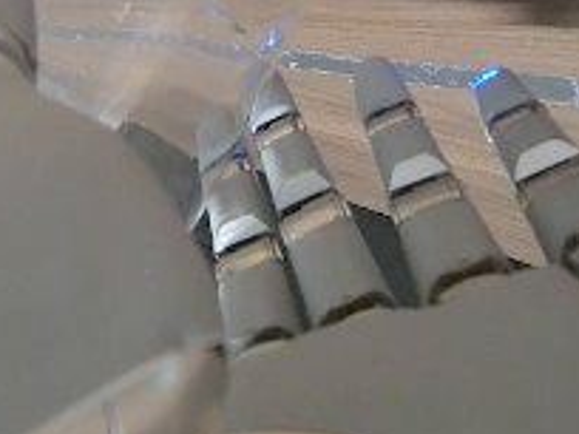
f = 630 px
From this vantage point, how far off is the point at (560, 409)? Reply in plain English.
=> The camera is 6.5 centimetres from the point at (560, 409).
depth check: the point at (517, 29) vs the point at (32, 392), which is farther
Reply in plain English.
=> The point at (517, 29) is the farther one.
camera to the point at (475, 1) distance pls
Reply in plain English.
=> I'd estimate 21.1 centimetres.
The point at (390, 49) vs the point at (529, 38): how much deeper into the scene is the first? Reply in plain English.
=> by 5.7 centimetres
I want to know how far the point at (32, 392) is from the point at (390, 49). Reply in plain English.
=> 24.7 centimetres or so.
